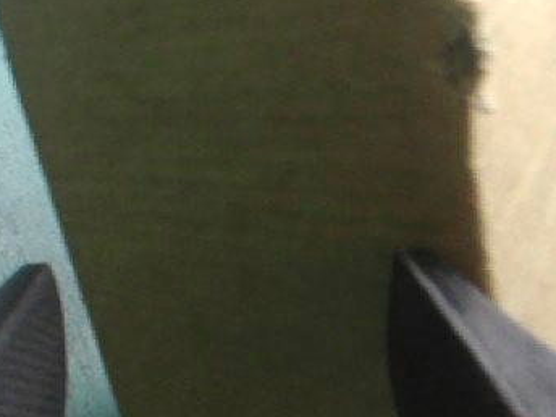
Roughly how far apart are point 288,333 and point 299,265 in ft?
0.048

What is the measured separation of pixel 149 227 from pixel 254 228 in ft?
0.072

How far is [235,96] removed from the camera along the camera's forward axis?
0.123 meters

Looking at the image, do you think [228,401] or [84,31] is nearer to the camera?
[84,31]

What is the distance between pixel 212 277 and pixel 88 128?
34 mm

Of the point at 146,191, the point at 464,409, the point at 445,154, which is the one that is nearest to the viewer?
the point at 464,409

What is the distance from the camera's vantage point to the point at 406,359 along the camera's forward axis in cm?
11.4

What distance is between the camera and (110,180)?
14.3 centimetres

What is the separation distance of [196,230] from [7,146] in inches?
13.32

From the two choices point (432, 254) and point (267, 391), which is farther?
point (267, 391)

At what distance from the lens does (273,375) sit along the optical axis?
0.488ft

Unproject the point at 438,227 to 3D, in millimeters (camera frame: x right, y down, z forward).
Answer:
(23, 2, 120)

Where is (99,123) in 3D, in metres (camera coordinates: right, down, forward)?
(-0.031, -0.015, 0.137)

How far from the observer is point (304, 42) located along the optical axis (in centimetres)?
11.4

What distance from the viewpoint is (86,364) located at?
403 mm

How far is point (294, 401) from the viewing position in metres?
0.150

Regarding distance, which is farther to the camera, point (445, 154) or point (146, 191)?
point (146, 191)

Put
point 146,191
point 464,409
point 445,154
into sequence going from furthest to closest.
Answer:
point 146,191 → point 445,154 → point 464,409

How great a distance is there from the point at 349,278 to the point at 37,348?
1.98 inches

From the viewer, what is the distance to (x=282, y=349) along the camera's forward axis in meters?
0.145

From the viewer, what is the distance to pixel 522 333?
0.096 meters

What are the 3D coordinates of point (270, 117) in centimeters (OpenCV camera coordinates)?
(-0.1, -1.4, 12.2)

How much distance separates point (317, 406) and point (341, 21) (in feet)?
0.232
